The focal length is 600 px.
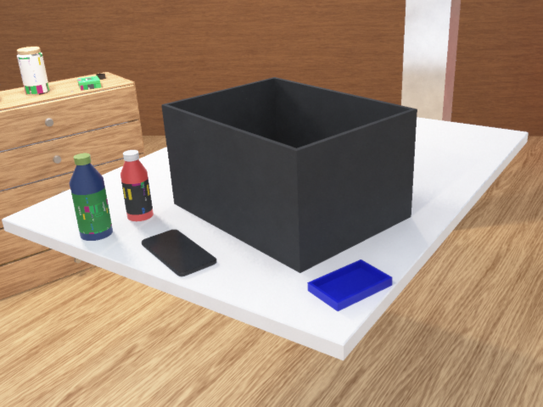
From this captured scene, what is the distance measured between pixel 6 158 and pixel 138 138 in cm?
46.4

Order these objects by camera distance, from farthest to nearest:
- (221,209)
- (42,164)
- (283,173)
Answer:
(42,164) > (221,209) > (283,173)

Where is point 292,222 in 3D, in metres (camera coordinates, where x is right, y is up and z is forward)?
(0.034, -0.031, 0.989)

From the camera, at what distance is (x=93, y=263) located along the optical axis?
112.9cm

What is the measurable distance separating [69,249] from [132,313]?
866 mm

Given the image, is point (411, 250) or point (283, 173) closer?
point (283, 173)

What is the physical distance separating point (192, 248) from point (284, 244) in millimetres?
183

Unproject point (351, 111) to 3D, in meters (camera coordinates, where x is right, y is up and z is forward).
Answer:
(0.162, 0.186, 1.213)

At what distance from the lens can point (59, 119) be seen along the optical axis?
79.03 inches

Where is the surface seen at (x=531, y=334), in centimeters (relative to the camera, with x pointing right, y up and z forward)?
(77.3, -39.0, 178.6)

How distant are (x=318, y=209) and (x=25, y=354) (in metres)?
1.238

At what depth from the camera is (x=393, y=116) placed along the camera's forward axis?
1.061m

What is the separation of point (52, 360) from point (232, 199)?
1.001 meters

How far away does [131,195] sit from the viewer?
1.203 meters

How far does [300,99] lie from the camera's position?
1320 mm

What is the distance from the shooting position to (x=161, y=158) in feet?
5.123

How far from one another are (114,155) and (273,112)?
3.158ft

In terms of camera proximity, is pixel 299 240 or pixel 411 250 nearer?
pixel 299 240

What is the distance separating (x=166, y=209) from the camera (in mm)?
1276

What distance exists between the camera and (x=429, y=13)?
2070 mm

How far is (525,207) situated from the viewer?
2555 millimetres

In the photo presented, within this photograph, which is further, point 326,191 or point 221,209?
point 221,209

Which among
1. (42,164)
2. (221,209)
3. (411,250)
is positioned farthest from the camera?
(42,164)
